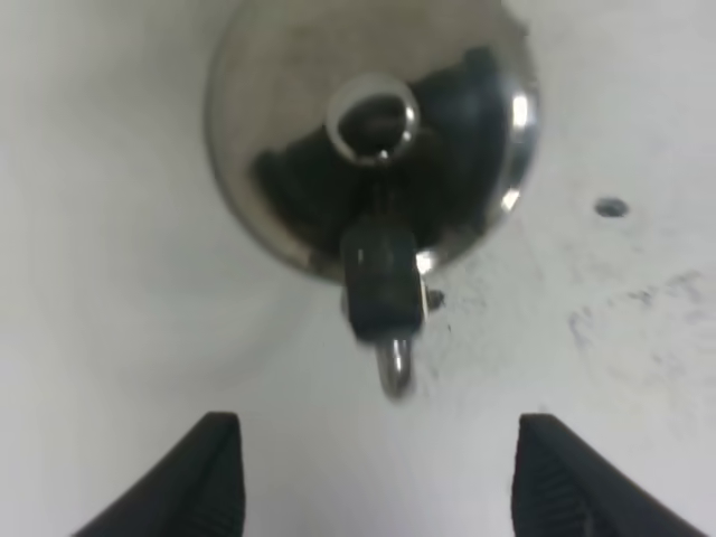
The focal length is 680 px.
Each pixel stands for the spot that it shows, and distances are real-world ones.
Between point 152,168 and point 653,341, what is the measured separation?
8.14 inches

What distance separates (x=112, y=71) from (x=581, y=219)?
0.19 metres

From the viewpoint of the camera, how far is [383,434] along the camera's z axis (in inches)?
10.98

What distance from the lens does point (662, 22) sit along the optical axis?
248 millimetres

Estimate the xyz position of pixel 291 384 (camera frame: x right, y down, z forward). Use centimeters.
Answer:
(-2.7, 4.8, 27.9)

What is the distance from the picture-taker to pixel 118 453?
28.9cm

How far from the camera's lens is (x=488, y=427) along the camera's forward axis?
27.5 centimetres

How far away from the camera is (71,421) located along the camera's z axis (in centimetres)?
28.8

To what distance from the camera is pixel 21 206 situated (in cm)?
27.5

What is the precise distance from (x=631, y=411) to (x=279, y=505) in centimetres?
14.8

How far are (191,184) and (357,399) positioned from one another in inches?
4.30

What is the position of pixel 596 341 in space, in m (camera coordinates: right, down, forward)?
(0.094, 0.029, 0.267)

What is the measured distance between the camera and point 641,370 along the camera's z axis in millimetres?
268

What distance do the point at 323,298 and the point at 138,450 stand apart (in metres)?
0.10

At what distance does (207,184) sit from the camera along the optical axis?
10.58 inches

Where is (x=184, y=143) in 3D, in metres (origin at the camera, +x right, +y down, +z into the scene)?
(-0.068, -0.048, 0.267)

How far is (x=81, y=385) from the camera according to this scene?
0.937ft

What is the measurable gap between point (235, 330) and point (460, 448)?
10.3cm
